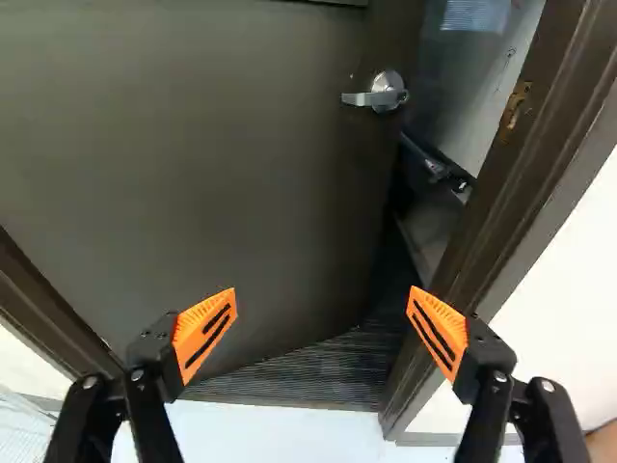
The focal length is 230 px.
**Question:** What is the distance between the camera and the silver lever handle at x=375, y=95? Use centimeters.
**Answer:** 48.8 cm

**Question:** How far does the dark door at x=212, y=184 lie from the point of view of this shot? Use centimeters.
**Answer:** 52.6 cm

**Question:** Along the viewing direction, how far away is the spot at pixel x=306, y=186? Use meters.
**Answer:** 0.613 m

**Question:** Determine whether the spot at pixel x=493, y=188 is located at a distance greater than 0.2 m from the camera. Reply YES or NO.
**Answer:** YES

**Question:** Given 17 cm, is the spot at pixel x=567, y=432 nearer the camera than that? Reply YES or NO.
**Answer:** YES

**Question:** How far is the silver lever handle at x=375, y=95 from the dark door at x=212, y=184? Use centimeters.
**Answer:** 40.8 cm

